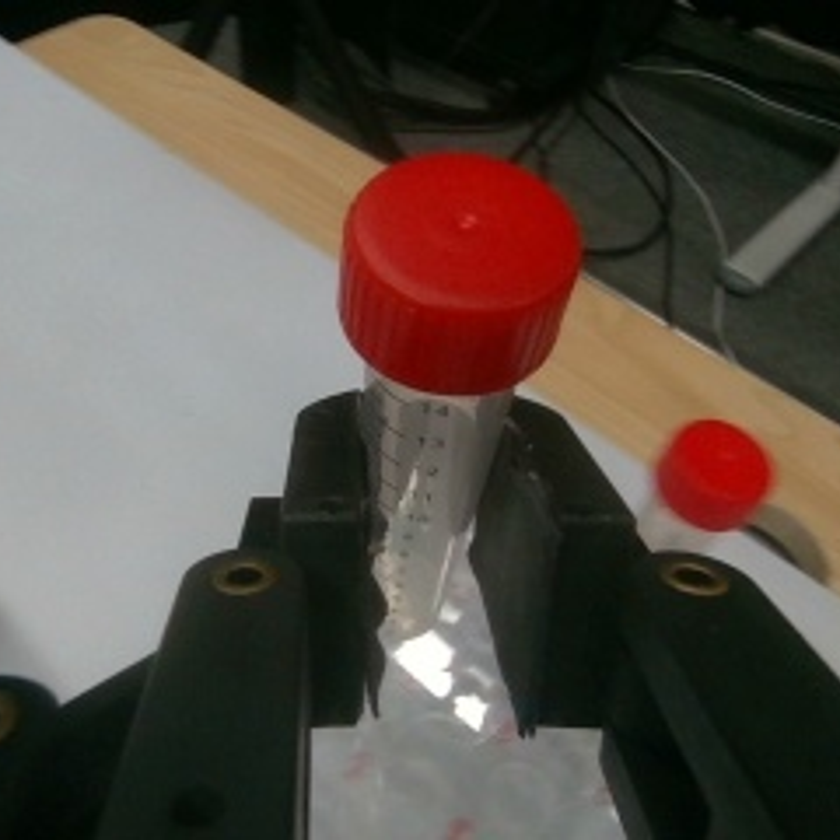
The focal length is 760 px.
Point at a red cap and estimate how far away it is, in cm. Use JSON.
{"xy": [460, 264], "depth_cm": 5.2}
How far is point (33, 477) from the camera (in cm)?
28.9
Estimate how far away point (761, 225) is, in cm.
138.4
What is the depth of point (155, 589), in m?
0.263
